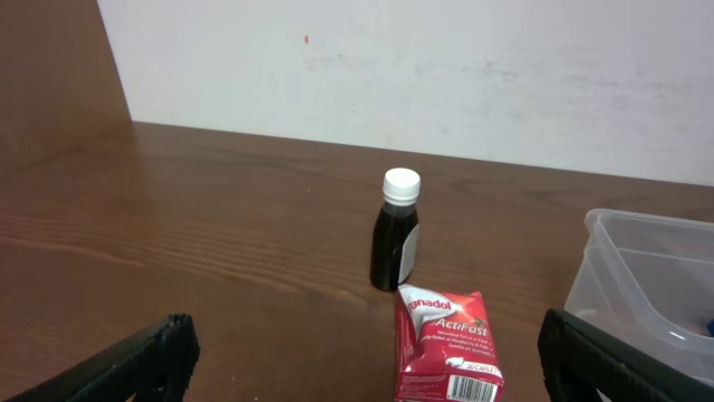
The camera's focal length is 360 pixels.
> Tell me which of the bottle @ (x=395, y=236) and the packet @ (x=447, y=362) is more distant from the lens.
The bottle.
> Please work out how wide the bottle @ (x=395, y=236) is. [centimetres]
3.7 centimetres.
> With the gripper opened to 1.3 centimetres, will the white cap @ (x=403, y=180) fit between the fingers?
No.
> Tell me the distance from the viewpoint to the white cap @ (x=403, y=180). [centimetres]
29.4 centimetres.
